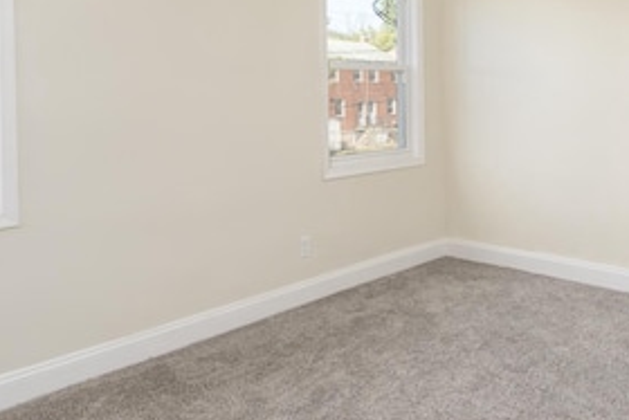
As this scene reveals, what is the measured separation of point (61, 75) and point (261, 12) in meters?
1.19

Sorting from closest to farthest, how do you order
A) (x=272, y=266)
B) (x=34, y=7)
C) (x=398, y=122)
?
(x=34, y=7), (x=272, y=266), (x=398, y=122)

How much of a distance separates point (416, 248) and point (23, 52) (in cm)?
298

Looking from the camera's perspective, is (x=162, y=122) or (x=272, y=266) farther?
(x=272, y=266)

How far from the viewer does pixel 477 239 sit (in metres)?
4.72

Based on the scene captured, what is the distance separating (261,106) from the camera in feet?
11.7

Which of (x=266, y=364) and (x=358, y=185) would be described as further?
(x=358, y=185)

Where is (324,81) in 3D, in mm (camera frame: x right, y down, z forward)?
(75, -843, 3866)

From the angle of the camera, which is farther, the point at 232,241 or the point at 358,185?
the point at 358,185

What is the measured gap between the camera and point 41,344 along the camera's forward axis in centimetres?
293

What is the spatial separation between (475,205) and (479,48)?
3.99ft

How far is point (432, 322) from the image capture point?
11.6ft

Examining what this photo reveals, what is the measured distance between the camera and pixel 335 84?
13.3 ft

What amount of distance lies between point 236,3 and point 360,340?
196cm

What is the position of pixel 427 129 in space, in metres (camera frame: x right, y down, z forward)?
(0.90, -0.65, 4.64)

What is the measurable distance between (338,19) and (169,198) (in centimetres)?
168

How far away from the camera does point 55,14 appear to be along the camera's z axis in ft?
8.96

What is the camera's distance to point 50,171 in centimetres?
284

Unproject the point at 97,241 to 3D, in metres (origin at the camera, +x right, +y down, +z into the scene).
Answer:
(-1.00, 0.12, 3.03)

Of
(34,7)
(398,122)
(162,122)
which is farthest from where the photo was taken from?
(398,122)

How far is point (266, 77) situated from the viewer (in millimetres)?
3556

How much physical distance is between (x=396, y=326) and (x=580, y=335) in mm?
979

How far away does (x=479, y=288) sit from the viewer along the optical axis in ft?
13.4
